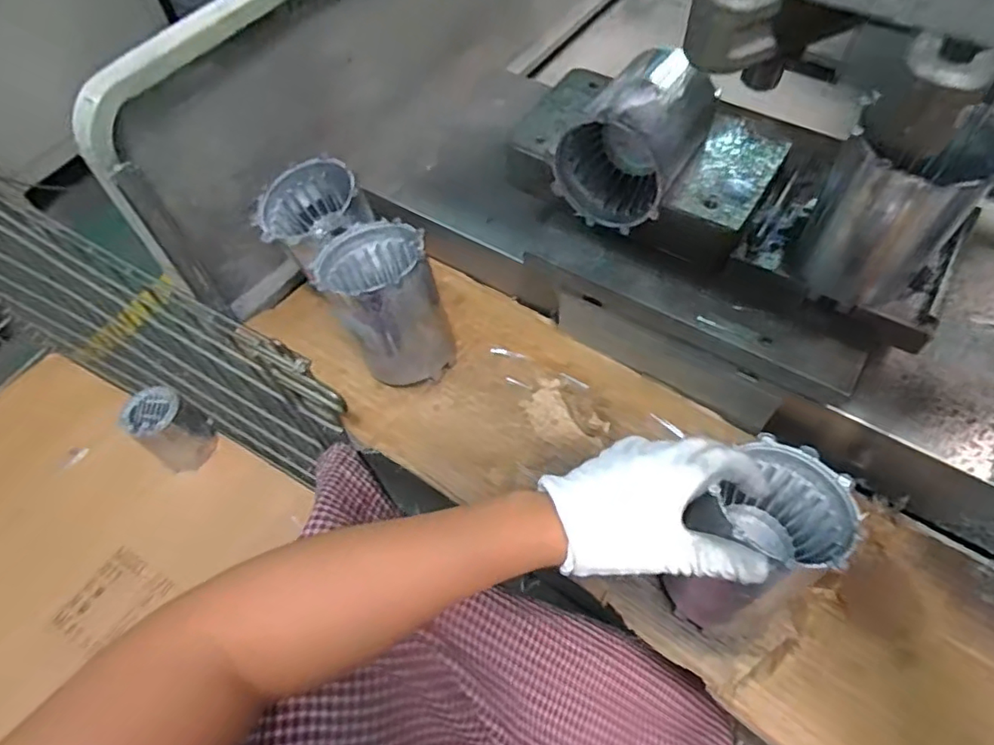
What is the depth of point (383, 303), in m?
0.492
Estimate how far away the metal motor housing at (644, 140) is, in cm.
47.9
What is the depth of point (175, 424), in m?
0.898
